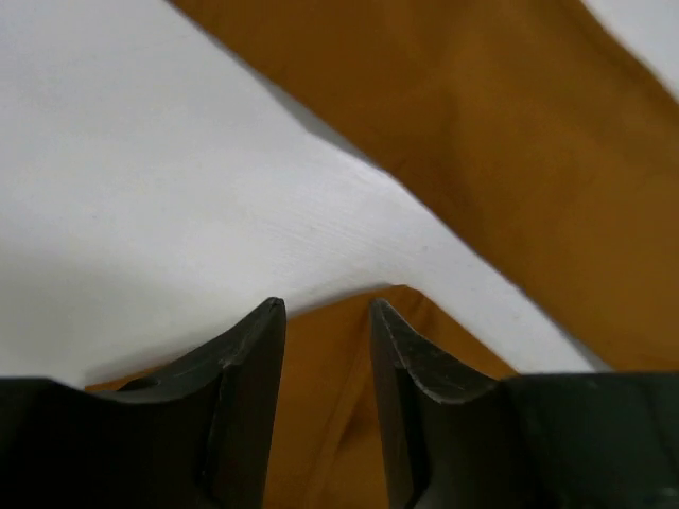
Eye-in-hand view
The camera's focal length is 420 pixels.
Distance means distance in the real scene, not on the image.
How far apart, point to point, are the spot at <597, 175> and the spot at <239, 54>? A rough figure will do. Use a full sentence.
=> Going straight from the spot at <597, 175> to the spot at <239, 54> covers 30 centimetres.
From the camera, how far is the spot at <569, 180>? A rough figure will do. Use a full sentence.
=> The distance from the camera to the spot at <569, 180> comes out to 34 centimetres.
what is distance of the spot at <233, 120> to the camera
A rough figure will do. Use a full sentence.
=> The estimated depth of the spot at <233, 120> from the camera is 27 centimetres.
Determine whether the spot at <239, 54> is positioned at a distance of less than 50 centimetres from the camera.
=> Yes.
